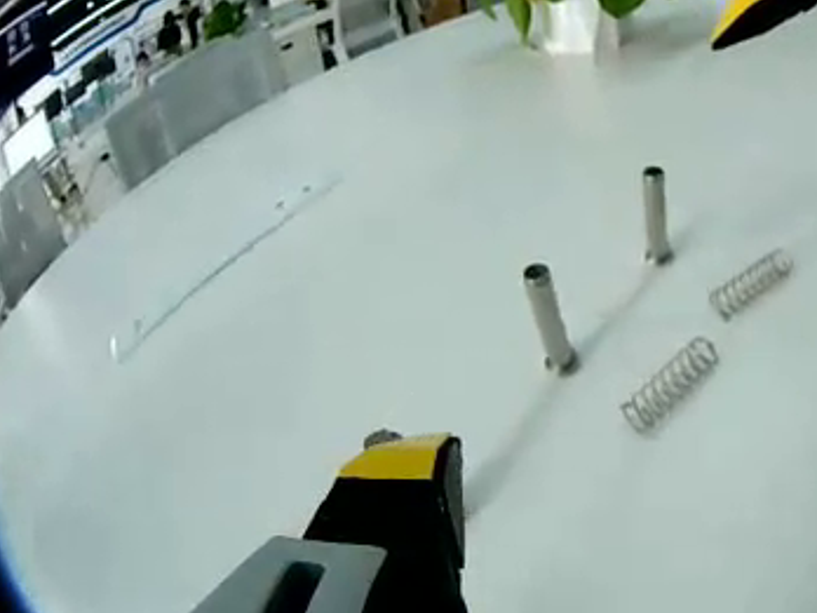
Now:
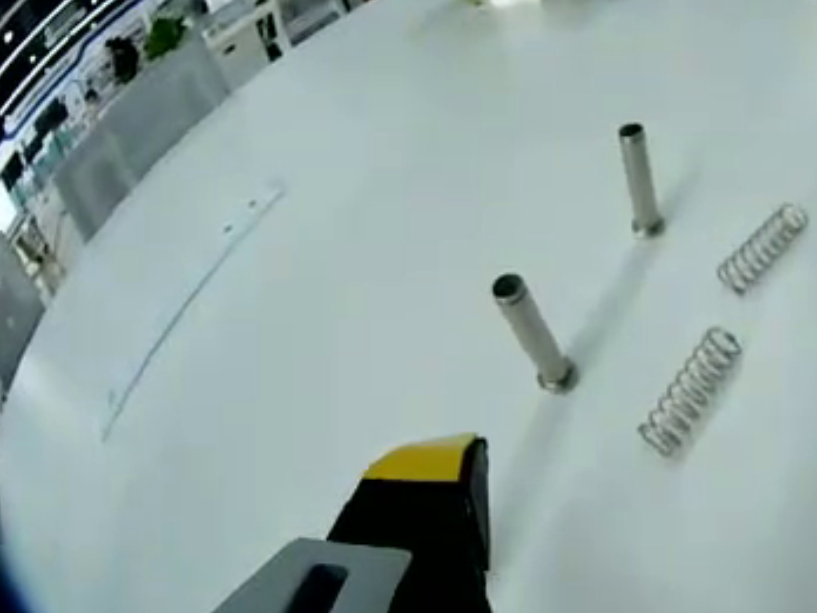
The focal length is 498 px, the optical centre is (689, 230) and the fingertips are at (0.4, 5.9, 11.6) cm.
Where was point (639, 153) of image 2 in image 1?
[658, 192]
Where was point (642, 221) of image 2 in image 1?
[653, 251]
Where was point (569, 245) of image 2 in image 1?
[587, 256]
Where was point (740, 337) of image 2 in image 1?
[720, 349]
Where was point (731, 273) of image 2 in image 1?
[721, 300]
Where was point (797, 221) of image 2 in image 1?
[784, 265]
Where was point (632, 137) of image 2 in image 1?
[653, 177]
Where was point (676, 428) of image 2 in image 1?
[654, 410]
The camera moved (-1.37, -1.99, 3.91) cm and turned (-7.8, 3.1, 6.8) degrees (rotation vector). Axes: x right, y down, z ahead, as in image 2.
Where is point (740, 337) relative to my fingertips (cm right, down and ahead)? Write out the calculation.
Same point in image 1: (720, 349)
Lens distortion: small
Corrected for the turn = (720, 349) rotated by (7.8, -3.1, -6.8) degrees = (702, 276)
Shift in y = 276 - 337 = -61 px
Pixels from centre = 276 - 230 = 46 px
Depth = (focal length × move down - pixels from centre × move ahead) / shift = (498 × (-1.99) - 46 × 3.91) / (-61) = (-991.02 - 179.86) / (-61) = -1170.88 / (-61) = 19.2 cm
Right of the camera = (x - centre x) × depth / focal length = (740 - 689) × 19.2 / 498 = 2.0 cm
Down from the camera = (y - centre y) × depth / focal length = (337 - 230) × 19.2 / 498 = 4.1 cm
Offset = (right, down, depth) - fingertips = (2.0, 4.1, 19.2) - (0.4, 5.9, 11.6) = (1.6, -1.8, 7.6) cm
Between the fingers? no
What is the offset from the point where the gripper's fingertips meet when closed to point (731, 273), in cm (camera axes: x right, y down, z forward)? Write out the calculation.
Same point in image 1: (721, 300)
Lens distortion: small
Corrected for the turn = (721, 300) rotated by (7.8, -3.1, -6.8) degrees = (698, 229)
Shift in y = 229 - 273 = -44 px
Pixels from centre = 229 - 230 = -1 px
Depth = (focal length × move down - pixels from centre × move ahead) / shift = (498 × (-1.99) - (-1) × 3.91) / (-44) = (-991.02 - (-3.91)) / (-44) = -987.11 / (-44) = 22.4 cm
Right of the camera = (x - centre x) × depth / focal length = (731 - 689) × 22.4 / 498 = 1.9 cm
Down from the camera = (y - centre y) × depth / focal length = (273 - 230) × 22.4 / 498 = 1.9 cm
Offset = (right, down, depth) - fingertips = (1.9, 1.9, 22.4) - (0.4, 5.9, 11.6) = (1.5, -4.0, 10.8) cm
Between the fingers? no
